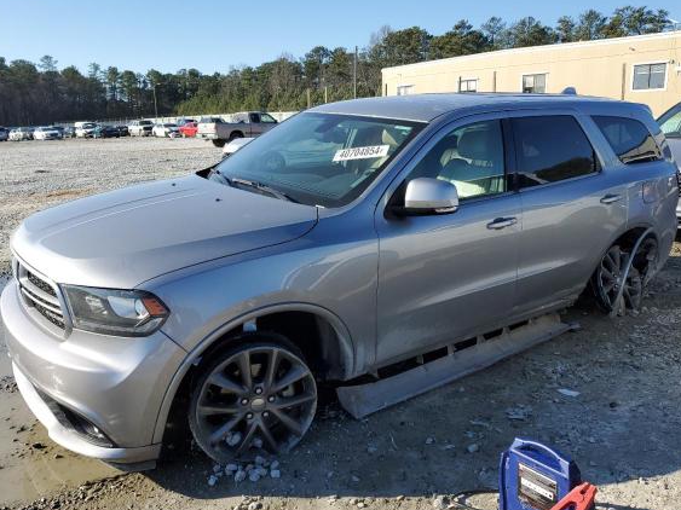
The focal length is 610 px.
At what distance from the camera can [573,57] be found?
35712 mm

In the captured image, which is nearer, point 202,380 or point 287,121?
point 202,380

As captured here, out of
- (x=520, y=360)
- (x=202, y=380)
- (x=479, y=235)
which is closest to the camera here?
(x=202, y=380)

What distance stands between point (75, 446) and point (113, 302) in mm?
692

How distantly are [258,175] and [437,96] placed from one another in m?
1.43

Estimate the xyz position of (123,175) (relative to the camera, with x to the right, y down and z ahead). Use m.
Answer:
(-6.17, -2.26, 17.37)

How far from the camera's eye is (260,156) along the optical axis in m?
4.12

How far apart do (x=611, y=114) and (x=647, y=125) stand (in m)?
0.57

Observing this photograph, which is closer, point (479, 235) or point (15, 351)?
point (15, 351)

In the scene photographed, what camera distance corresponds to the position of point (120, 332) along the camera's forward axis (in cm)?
257

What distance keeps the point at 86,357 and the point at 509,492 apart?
6.18 ft

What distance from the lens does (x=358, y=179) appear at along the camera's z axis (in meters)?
3.38

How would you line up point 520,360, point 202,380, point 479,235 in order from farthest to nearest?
point 520,360 > point 479,235 > point 202,380

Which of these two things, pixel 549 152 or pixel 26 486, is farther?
pixel 549 152

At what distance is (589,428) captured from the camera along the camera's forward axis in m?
3.43

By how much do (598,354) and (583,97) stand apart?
2.07 metres

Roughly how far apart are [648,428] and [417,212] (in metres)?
1.80

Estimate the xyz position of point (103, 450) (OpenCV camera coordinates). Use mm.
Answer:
(-1041, 857, 2669)

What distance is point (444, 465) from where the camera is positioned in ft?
10.1

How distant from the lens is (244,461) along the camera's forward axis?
3022mm

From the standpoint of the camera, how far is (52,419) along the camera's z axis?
2.82 m

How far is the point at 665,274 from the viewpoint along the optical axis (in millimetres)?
6381

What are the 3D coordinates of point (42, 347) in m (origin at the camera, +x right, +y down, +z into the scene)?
(-1.33, 0.42, 2.73)
